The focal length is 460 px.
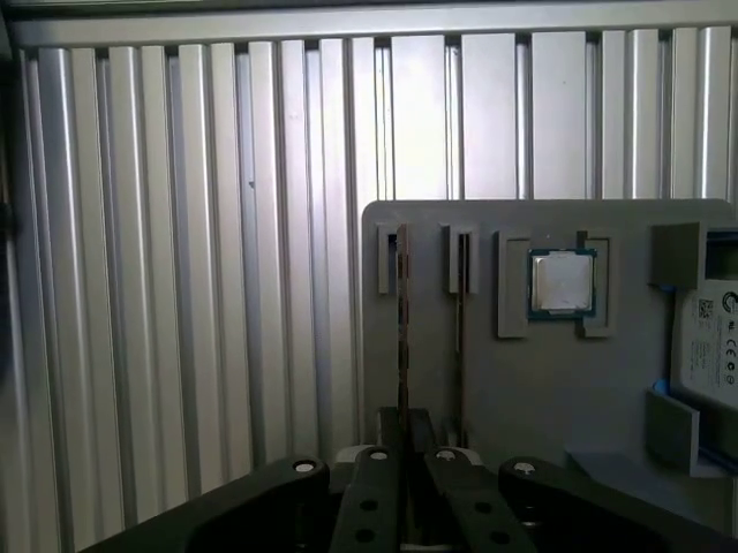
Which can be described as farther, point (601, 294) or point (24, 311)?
point (24, 311)

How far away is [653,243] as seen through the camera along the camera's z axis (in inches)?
9.77

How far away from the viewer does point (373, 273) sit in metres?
0.25

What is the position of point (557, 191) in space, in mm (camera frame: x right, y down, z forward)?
(105, -50, 254)

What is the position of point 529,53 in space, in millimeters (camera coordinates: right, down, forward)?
(90, -128, 253)

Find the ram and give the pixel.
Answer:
[403, 324]

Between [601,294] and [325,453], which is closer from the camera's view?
[601,294]

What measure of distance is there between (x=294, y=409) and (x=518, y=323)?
136 millimetres

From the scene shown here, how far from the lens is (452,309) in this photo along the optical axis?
25.3 centimetres

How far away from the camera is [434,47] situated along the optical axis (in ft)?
0.83

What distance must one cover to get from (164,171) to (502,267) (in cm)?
19.7

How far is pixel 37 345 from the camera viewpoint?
0.27 m

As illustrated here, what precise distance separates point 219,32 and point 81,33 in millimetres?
79

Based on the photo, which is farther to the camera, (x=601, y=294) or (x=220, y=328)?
(x=220, y=328)

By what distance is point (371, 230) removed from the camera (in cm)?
25.2

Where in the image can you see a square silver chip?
[562, 282]

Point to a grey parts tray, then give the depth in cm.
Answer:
[519,393], 25.7 cm

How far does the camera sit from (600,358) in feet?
0.83

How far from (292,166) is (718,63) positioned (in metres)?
0.24

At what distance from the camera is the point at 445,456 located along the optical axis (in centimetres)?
12.0
